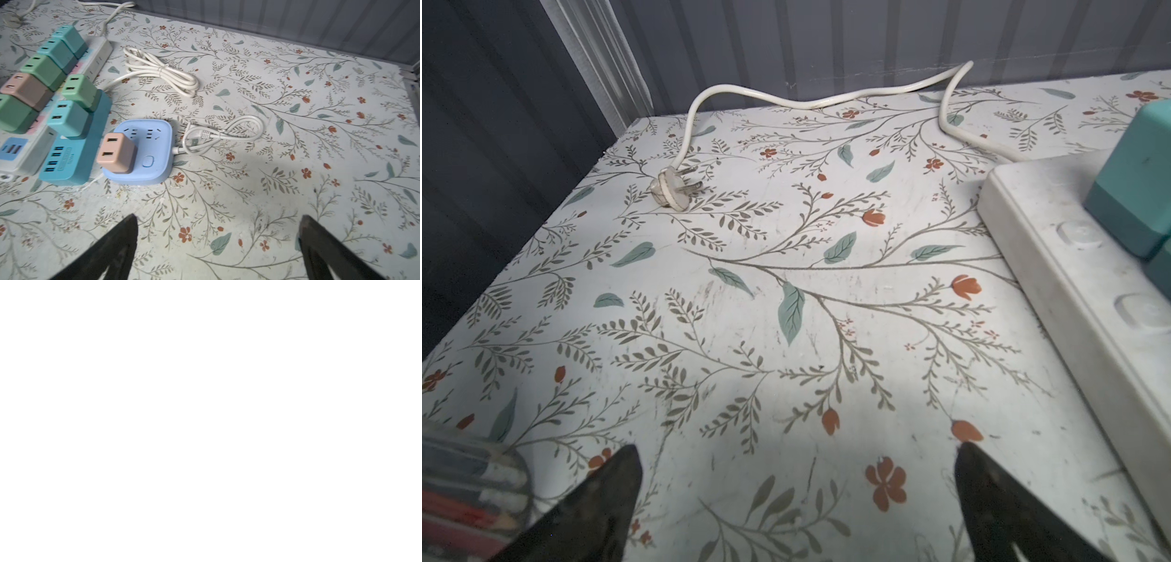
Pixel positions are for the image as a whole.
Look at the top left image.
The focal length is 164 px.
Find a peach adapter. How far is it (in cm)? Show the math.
Location: (116, 152)
Edges: (111, 171), (123, 134)
Apparent span = sqrt((123 - 111)^2 + (171 - 134)^2) = 39 px
Actual span ≈ 4.9 cm
Distance = focal length * actual span / apparent span = 164 * 4.9 / 39 = 20.6 cm
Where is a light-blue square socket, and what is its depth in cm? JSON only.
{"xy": [156, 169], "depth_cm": 24.0}
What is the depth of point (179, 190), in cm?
25.6
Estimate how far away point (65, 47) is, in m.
0.314
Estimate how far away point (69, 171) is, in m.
0.236
